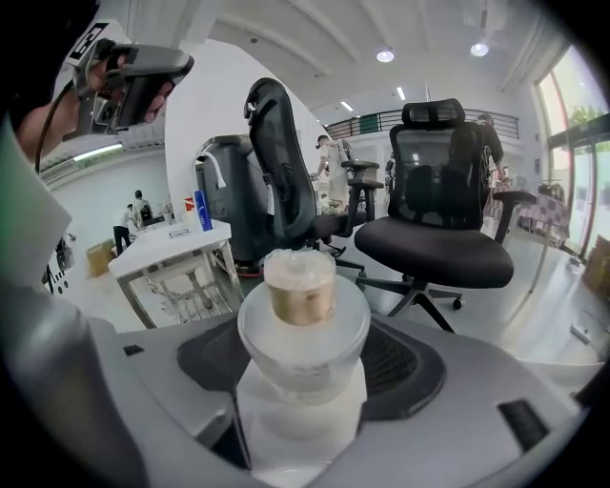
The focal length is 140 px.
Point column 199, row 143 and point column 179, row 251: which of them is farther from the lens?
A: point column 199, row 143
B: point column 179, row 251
A
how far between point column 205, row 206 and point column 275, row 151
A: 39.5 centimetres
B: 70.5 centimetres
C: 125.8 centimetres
A
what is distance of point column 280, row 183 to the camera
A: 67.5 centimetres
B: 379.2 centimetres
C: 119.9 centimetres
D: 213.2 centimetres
A
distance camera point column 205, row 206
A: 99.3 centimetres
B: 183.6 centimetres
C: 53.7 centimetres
C
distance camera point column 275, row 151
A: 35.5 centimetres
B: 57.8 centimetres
B
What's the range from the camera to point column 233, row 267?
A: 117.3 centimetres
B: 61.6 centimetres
B
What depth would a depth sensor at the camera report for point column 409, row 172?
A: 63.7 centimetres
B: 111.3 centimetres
A
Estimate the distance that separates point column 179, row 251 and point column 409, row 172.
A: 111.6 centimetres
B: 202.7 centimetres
A
